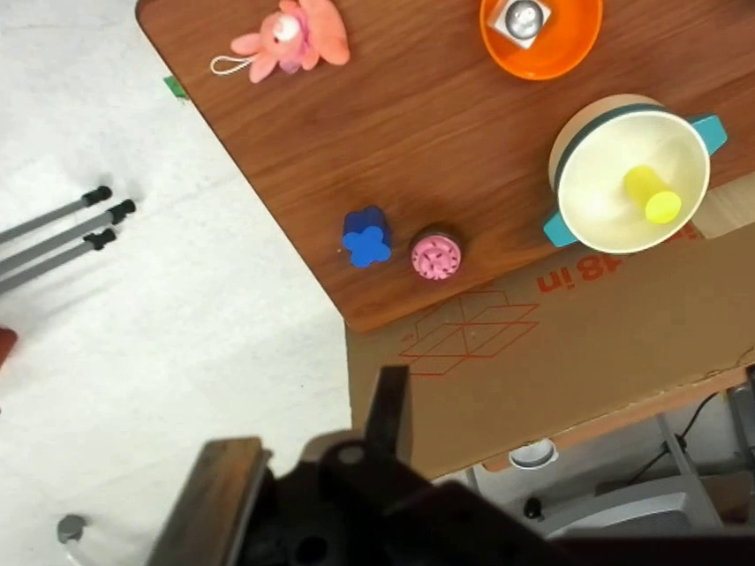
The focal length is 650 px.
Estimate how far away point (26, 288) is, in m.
1.399
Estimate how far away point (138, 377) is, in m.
1.580
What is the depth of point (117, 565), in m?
2.006
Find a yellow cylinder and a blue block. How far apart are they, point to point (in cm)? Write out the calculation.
Yellow cylinder: at (660, 201), depth ≈ 52.7 cm
Blue block: at (365, 223), depth ≈ 55.5 cm
Gap across the image ≈ 24.5 cm
Depth gap = 55.5 − 52.7 = 2.8 cm
Distance = √(gap across the image² + depth gap²) = √(24.5² + 2.8²) = 24.7 cm
